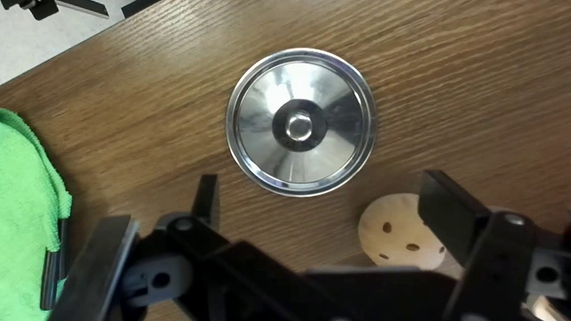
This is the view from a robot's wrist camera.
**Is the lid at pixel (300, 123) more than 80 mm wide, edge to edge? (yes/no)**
Yes.

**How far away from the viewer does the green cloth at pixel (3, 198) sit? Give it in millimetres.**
About 277 mm from the camera.

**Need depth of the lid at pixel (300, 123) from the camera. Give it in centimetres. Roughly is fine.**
Approximately 24 cm.

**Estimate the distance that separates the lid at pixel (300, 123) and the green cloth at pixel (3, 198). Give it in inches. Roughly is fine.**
About 9 in apart.

